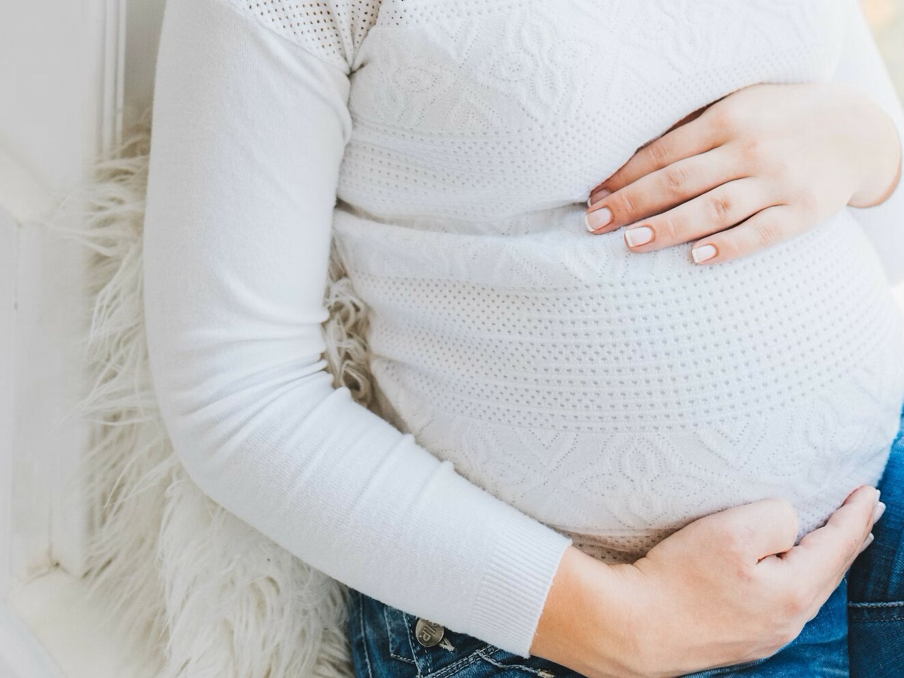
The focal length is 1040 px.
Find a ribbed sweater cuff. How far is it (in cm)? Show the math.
Position in the image: (517, 584)
Edges: (496, 645), (539, 522)
Size in the image = √((539 − 496)² + (645 − 522)²) = 130 px
Actual size ≈ 7.3 cm
Depth = focal length × actual size ÷ size in the image = 1040 × 7.3 ÷ 130 = 58.4 cm
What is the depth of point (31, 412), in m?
0.638
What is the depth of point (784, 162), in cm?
62.0
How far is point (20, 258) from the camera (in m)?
0.613
